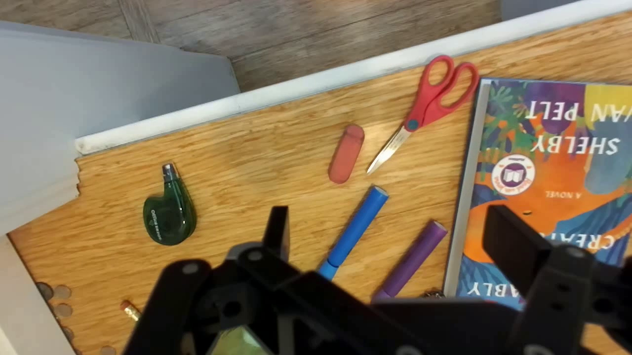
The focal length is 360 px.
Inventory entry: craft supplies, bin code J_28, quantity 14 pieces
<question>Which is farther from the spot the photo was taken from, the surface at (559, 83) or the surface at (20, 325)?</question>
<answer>The surface at (20, 325)</answer>
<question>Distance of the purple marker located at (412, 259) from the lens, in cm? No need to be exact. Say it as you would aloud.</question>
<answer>Thirty-seven centimetres</answer>
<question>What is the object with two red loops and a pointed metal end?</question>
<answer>It is a pair of scissors with red handles.</answer>
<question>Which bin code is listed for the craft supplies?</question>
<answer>The craft supplies are listed under bin code J_28.</answer>
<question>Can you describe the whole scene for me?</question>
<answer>A wooden surface holds a pair of scissors, two markers, a reddish eraser, a small dark green bottle-like item and a colorful book, with a few coins near one corner. Black gripper parts reach in from the bottom of the view. A wood-look floor is visible beyond the white edge at the top.</answer>
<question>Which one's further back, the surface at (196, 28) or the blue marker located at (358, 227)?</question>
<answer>The surface at (196, 28)</answer>
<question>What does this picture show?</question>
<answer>It shows a robot gripper's view over a wooden surface scattered with stationery, a colorful novel and a few other small items.</answer>
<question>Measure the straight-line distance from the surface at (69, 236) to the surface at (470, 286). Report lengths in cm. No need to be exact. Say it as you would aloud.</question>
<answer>Forty-two centimetres</answer>
